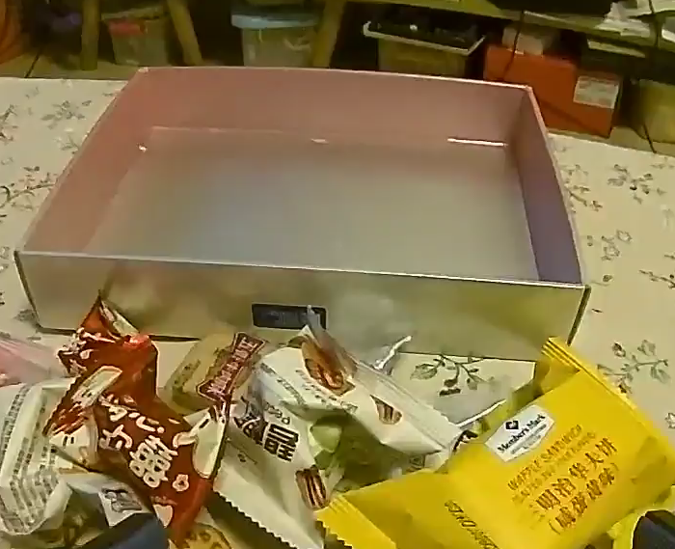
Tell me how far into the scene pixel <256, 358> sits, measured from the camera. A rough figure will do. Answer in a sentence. The distance between the camera and pixel <256, 358> comes out to 290 mm.
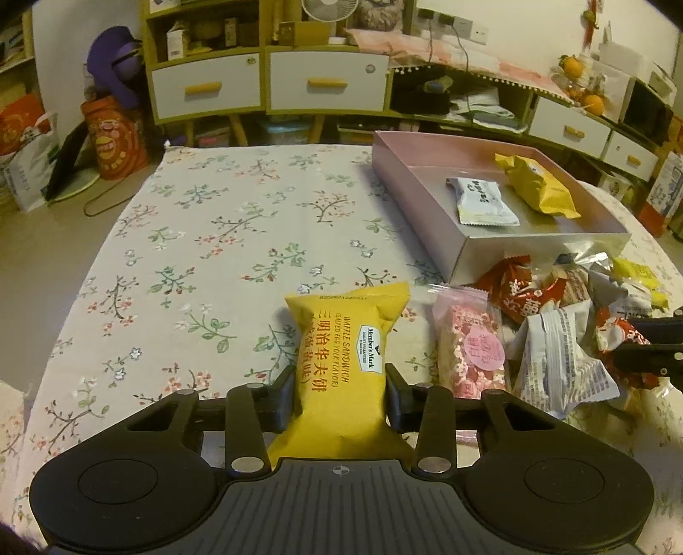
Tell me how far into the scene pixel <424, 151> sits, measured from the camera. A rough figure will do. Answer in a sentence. The distance between the camera and pixel <424, 151> comes out to 349 mm.
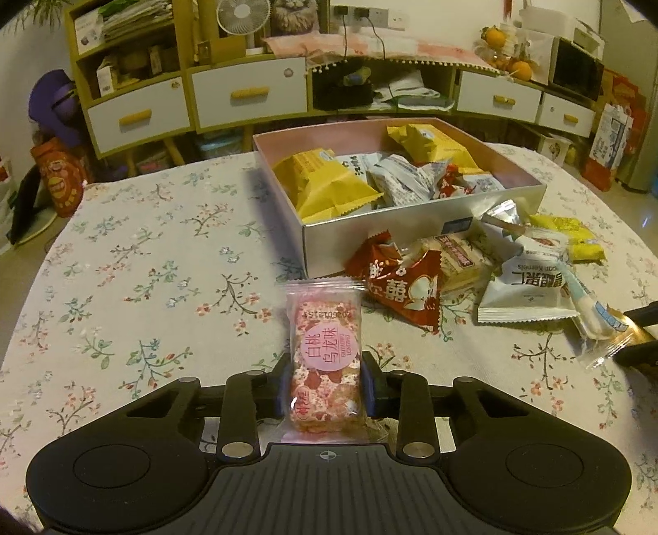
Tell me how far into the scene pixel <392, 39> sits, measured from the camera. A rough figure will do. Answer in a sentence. The distance between the camera and pixel <392, 39> comes out to 878 mm.
